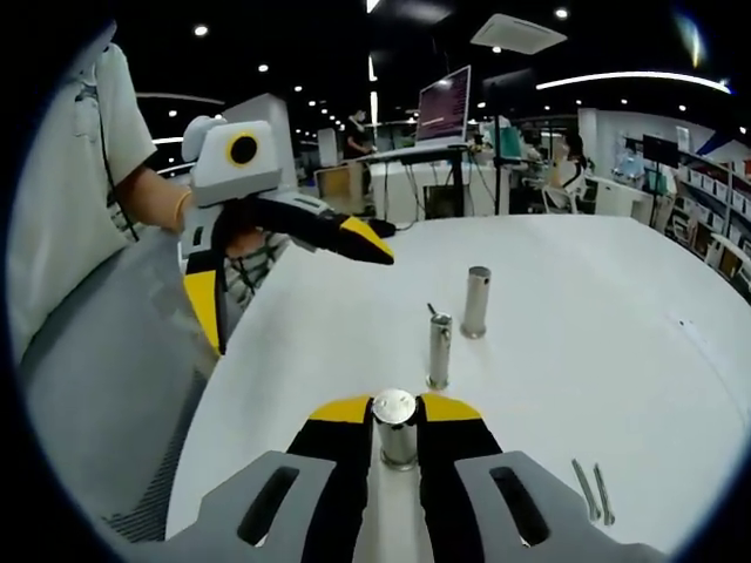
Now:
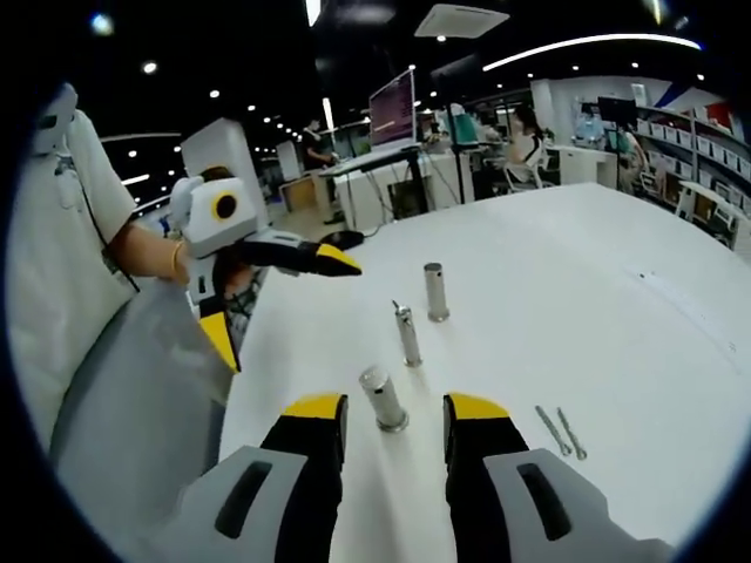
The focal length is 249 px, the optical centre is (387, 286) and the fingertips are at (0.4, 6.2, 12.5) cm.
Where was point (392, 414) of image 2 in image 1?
[404, 451]
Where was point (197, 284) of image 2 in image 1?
[193, 235]
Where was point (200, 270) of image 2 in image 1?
[200, 220]
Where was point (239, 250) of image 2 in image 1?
[252, 207]
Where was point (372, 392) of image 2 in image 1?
[388, 427]
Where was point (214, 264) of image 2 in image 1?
[217, 216]
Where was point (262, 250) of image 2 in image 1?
[278, 212]
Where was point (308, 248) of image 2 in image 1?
[331, 218]
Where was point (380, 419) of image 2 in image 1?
[387, 453]
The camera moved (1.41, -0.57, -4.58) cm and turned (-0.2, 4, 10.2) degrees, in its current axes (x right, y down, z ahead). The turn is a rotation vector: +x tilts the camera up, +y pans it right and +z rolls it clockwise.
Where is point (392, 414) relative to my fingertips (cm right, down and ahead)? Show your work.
Same point in image 1: (404, 451)
Lens distortion: too large to triangulate
Depth by eye: about 16.3 cm
Right of the camera: about 0.4 cm
Down from the camera: about 9.2 cm
Offset = (right, down, depth) - fingertips = (0.4, 9.2, 16.3) - (0.4, 6.2, 12.5) = (0.0, 3.0, 3.8) cm
Would closing now pinch that exact spot? no
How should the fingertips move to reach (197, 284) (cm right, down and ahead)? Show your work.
Same point in image 1: (193, 235)
Lens distortion: noticeable, but triangulation still works here
With the camera's turn undone = (193, 235) rotated by (0.2, -4, -10.2) degrees = (157, 270)
Parallax in x = 157 - 197 = -40 px
Pixels from centre = 157 - 387 = -230 px
Depth = (focal length * move right - pixels from centre * move ahead) / parallax = (249 * 1.41 - (-230) * (-4.58)) / (-40) = (351.09 - 1053.4) / (-40) = -702.31 / (-40) = 17.6 cm
Right of the camera: about -17.0 cm
Down from the camera: about -0.2 cm
Offset = (right, down, depth) - fingertips = (-17.0, -0.2, 17.6) - (0.4, 6.2, 12.5) = (-17.4, -6.4, 5.1) cm
Would closing now pinch that exact spot? no
